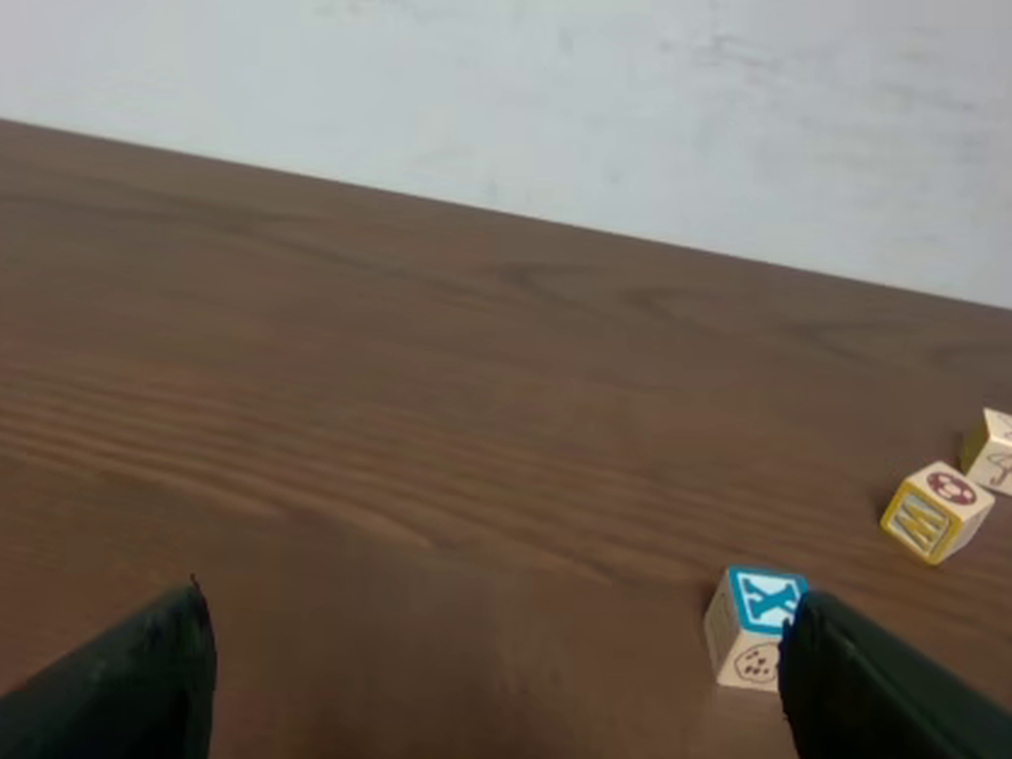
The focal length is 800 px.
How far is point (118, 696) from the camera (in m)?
0.074
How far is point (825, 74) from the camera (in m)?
0.528
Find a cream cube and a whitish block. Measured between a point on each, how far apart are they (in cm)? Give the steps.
Cream cube: pixel (1008, 455), depth ~ 39.2 cm
Whitish block: pixel (757, 596), depth ~ 28.2 cm
Offset in the image plane ~ 16.6 cm
Depth offset = 39.2 - 28.2 = 11.0 cm
Total distance = sqrt(offset in the image plane**2 + depth offset**2) = sqrt(16.6**2 + 11.0**2) = 19.9 cm
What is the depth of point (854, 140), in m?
0.547
